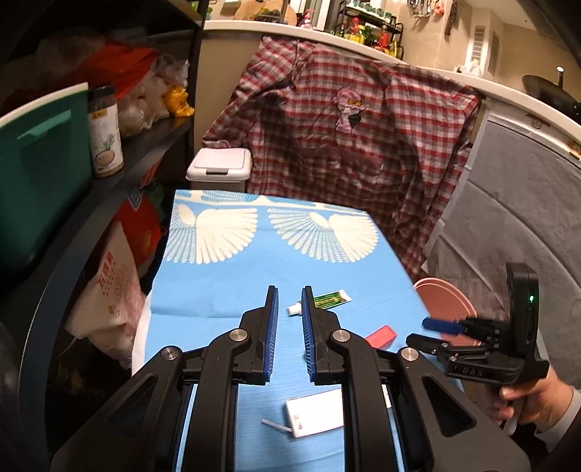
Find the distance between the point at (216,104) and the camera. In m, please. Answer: 0.652 m
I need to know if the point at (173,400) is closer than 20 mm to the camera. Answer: Nope
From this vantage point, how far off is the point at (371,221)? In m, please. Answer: 0.566 m
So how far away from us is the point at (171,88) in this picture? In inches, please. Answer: 21.3 in
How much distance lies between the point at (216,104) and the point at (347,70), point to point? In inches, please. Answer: 18.0 in
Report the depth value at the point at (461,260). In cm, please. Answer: 49.6 cm
